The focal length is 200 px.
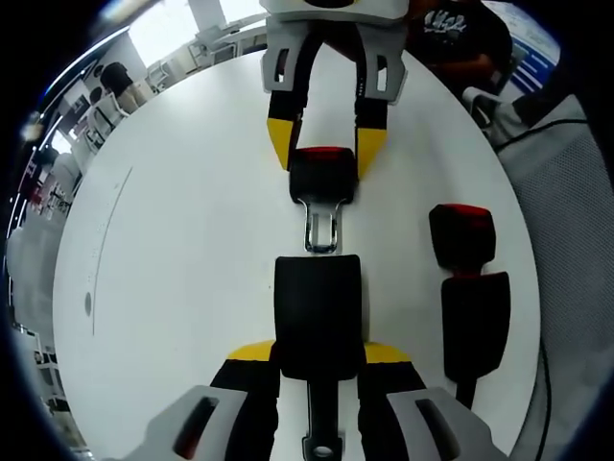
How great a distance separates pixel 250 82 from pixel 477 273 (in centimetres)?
41.5

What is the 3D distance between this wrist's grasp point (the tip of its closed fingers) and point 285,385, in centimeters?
4.9

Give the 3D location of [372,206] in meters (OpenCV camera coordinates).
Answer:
(0.045, -0.030, 0.156)

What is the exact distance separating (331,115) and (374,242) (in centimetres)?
15.7

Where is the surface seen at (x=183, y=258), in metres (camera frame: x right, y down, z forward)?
(-0.122, 0.013, 0.158)

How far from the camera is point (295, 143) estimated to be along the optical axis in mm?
146

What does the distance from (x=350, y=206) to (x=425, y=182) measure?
0.076 metres

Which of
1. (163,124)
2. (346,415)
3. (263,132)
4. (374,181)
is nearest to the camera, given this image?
(346,415)

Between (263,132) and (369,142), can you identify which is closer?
(369,142)

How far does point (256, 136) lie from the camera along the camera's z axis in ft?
0.647

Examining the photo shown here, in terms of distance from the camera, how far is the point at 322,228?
0.505 ft

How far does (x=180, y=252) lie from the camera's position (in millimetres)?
160

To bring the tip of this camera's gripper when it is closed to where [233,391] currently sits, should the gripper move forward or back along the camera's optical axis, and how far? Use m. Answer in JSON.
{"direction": "back", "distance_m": 0.060}

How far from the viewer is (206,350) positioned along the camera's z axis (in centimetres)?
13.0

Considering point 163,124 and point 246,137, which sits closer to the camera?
point 246,137

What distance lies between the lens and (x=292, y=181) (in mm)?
144

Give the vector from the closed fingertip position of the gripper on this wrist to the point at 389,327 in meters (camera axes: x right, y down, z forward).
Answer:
(0.047, -0.001, 0.011)

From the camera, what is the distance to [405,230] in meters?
0.147

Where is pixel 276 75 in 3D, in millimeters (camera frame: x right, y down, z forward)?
(-27, -116, 101)

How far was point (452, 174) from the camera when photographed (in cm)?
16.1

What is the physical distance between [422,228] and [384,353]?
0.344ft

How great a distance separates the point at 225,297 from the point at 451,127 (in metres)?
0.312

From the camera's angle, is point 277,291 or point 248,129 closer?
point 277,291

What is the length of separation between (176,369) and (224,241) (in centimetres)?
13.0

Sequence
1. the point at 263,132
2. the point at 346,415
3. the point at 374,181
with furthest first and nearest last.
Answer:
1. the point at 263,132
2. the point at 374,181
3. the point at 346,415

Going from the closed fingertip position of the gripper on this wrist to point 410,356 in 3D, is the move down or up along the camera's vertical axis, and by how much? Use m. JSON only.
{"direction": "down", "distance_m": 0.021}

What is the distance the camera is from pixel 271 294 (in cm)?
14.1
